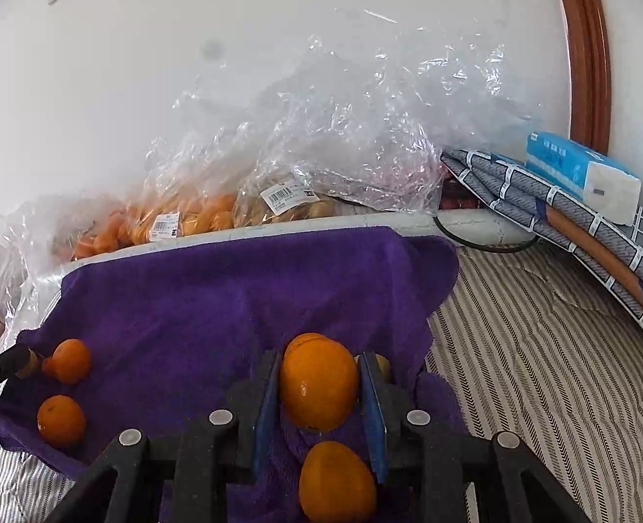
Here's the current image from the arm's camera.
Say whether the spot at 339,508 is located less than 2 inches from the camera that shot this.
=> no
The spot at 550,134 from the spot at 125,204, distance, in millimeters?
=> about 616 millimeters
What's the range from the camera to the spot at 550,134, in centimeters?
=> about 28.3 centimeters
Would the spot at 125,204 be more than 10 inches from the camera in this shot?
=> yes
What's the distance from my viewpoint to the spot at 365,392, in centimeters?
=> about 9.6 centimeters
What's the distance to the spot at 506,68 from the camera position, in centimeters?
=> about 13.6 centimeters
